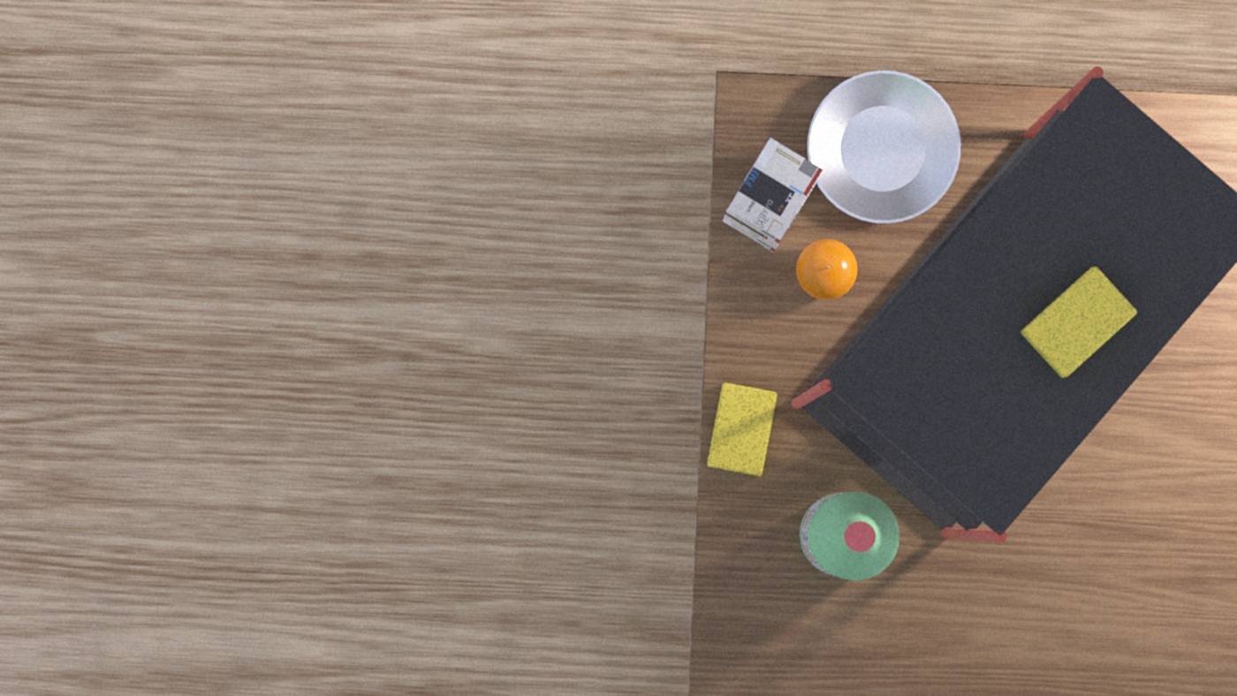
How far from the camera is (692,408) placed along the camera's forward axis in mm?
4532

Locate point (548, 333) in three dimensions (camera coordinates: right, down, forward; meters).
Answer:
(-0.087, -0.018, 4.536)

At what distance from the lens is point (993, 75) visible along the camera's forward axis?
4550 mm

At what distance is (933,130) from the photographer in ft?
12.764

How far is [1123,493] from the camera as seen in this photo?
3883 mm

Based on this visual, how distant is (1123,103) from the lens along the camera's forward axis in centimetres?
334.2

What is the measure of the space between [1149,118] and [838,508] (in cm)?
53.7

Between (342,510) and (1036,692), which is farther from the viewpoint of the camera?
(342,510)

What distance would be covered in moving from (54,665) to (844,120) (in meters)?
1.290

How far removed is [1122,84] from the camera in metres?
4.550

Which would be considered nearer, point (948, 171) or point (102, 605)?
point (948, 171)

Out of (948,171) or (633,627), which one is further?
(633,627)

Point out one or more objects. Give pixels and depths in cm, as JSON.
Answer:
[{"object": "plate", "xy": [884, 147], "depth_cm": 389.5}, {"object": "bottle", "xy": [850, 535], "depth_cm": 357.0}]

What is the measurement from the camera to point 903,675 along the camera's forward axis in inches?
152.52

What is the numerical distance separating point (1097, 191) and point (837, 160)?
0.593 meters

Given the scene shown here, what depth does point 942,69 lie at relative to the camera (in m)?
4.550

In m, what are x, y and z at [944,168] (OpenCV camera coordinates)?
(0.345, -0.190, 3.881)

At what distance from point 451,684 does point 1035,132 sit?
1.138 metres
